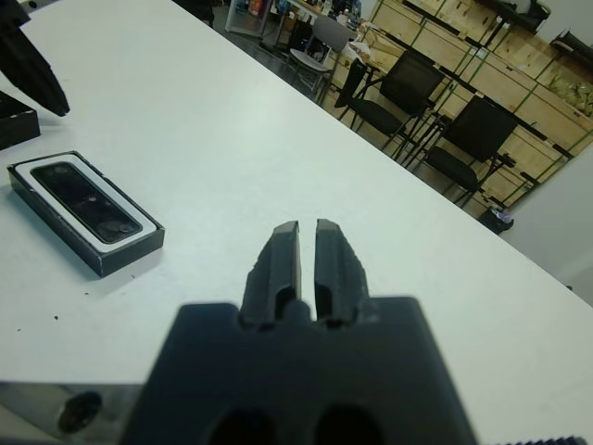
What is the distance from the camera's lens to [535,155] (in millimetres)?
2029

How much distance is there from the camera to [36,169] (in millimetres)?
196

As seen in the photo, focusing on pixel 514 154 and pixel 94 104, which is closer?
pixel 94 104

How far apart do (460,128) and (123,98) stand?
2329 mm

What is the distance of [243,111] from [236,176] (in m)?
0.19

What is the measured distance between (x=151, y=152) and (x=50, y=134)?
8.5cm

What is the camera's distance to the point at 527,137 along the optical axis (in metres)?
2.02

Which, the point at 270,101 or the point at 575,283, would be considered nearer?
the point at 270,101

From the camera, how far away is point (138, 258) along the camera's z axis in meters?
0.21

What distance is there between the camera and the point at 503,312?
1.230 feet

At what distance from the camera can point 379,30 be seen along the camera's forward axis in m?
2.50

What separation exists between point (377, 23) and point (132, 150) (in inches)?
118.47

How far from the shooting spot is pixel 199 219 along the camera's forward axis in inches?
10.30

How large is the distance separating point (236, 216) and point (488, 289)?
37.2 cm

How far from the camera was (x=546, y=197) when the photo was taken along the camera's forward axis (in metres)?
2.03

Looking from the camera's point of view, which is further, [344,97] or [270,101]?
[344,97]

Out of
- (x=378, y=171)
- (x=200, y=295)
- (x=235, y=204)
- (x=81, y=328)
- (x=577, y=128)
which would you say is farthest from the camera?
(x=577, y=128)

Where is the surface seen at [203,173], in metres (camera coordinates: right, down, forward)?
(-0.115, -0.072, 0.308)

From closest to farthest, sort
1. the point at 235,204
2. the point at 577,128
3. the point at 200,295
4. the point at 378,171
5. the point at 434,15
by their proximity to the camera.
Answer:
the point at 200,295, the point at 235,204, the point at 378,171, the point at 577,128, the point at 434,15

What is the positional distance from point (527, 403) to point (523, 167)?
2.43m

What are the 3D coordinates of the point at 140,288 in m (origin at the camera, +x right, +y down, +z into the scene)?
(-0.117, 0.036, 0.194)

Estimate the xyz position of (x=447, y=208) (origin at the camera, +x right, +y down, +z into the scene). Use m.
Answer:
(0.282, -0.059, 0.549)

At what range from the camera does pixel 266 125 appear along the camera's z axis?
45.7cm
